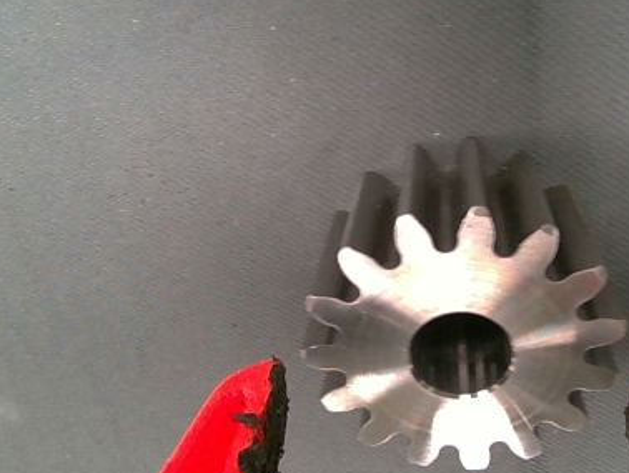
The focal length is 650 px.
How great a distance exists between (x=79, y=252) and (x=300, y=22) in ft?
0.221

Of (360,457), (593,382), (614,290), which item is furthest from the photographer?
(360,457)

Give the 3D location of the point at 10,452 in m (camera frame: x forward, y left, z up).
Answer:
(0.175, 0.076, -0.055)

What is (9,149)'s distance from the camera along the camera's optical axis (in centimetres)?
13.1

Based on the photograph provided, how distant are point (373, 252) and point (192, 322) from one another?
0.059 meters

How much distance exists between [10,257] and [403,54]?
0.302ft

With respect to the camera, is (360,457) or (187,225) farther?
(360,457)

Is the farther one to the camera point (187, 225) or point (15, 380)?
point (15, 380)

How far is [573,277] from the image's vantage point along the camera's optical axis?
0.301 ft

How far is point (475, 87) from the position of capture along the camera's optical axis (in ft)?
0.363

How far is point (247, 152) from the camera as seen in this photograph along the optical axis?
123 mm

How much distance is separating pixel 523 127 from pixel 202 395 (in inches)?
3.71

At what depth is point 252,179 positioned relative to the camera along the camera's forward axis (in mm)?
125

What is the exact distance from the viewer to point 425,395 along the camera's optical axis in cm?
10.3

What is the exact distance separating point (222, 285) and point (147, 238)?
0.69 inches

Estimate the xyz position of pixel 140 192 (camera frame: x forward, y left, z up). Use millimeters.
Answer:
(130, 33, 8)

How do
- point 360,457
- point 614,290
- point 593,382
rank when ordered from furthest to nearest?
point 360,457 → point 614,290 → point 593,382

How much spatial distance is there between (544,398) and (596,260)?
2.4 centimetres

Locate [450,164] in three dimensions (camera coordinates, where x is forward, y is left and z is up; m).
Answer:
(0.117, -0.025, 0.013)

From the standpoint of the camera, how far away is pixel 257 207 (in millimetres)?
128

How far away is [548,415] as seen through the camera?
4.01 inches

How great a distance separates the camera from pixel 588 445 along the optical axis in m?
0.147

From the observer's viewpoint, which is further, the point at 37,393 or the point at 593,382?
the point at 37,393
